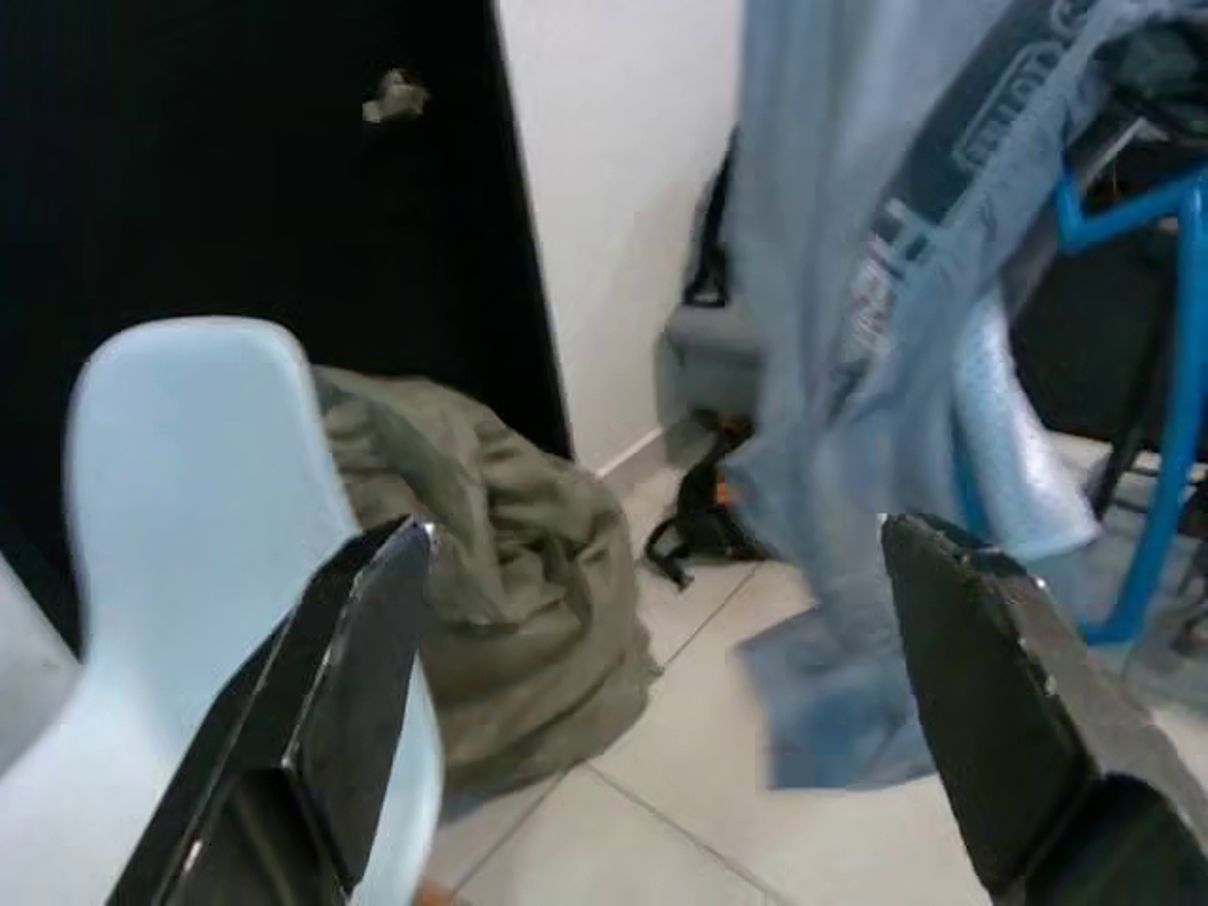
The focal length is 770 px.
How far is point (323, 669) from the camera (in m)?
0.074
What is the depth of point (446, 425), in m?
0.891
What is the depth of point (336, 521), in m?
0.568
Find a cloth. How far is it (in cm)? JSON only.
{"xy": [535, 652], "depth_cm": 88.5}
